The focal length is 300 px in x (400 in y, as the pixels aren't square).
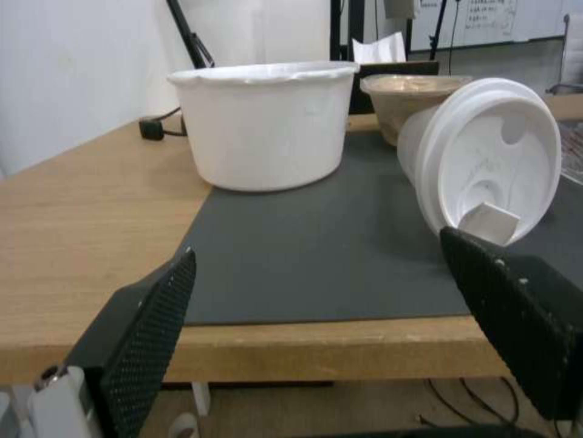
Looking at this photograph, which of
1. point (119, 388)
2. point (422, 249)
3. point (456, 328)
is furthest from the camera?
point (422, 249)

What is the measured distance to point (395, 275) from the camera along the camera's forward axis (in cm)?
21.4

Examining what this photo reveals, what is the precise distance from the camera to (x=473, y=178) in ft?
0.721

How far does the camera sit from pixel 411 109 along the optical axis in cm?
37.6

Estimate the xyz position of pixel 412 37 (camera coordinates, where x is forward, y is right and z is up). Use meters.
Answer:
(2.318, 0.966, 1.089)

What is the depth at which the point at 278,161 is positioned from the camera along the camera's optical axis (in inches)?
12.62

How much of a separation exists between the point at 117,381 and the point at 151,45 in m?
0.808

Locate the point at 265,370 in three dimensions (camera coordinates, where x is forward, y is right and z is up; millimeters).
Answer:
(180, -15, -68)

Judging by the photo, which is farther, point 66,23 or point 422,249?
point 66,23

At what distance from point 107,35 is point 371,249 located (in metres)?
0.805

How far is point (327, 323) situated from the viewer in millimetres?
183

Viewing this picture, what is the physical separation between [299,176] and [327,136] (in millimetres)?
46

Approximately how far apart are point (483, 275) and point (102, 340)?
11.4cm

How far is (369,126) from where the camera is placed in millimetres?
595

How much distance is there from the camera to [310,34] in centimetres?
70.8

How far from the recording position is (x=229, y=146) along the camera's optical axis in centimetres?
31.8

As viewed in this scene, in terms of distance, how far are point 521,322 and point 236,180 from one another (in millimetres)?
286

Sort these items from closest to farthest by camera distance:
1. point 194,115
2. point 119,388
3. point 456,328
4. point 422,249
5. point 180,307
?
point 119,388 → point 180,307 → point 456,328 → point 422,249 → point 194,115

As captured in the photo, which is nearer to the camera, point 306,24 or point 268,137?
point 268,137

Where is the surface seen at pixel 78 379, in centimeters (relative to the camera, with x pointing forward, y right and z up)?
(6.8, -4.9, -2.8)

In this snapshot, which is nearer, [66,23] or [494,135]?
[494,135]

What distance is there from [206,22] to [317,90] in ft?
1.772

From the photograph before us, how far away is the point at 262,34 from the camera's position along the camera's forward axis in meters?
0.714
